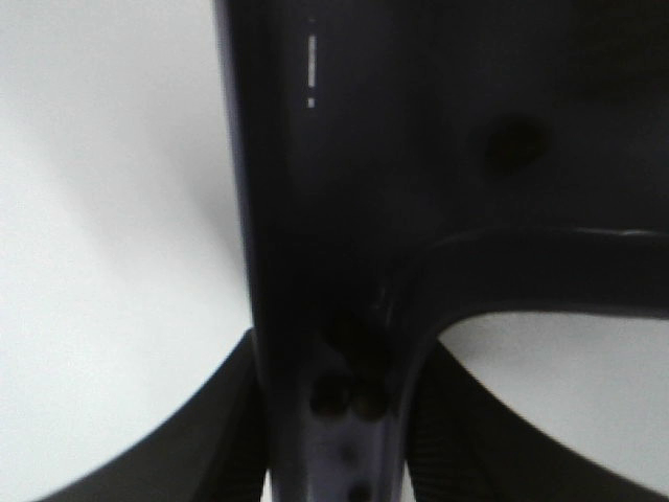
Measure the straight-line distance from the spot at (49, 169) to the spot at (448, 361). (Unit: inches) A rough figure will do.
4 inches
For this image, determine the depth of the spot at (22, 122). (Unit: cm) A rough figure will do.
12 centimeters
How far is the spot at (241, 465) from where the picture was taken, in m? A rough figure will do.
0.10 meters
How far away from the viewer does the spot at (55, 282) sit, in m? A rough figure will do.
0.14 meters
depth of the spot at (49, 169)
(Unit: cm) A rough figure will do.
12 centimeters
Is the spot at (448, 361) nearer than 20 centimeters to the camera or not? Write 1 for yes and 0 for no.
1
